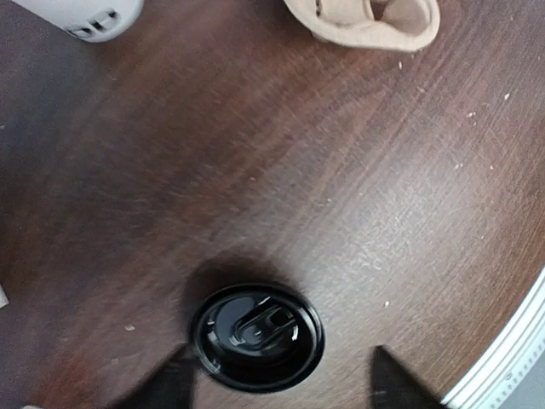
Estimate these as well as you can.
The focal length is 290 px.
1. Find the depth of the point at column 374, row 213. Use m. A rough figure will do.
0.19 m
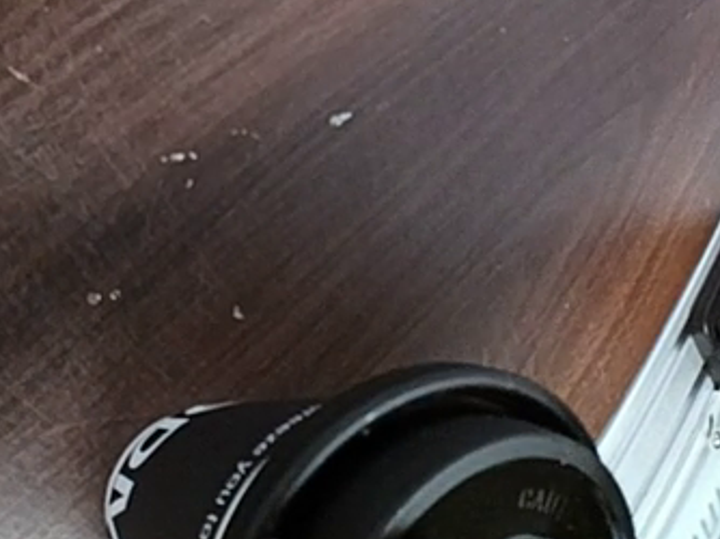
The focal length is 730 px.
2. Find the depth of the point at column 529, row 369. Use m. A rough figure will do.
0.28 m
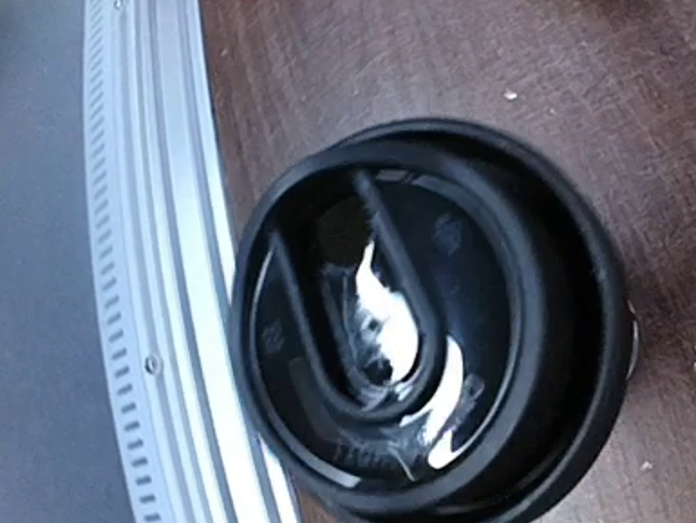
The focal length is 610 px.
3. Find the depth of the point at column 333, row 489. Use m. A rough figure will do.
0.11 m
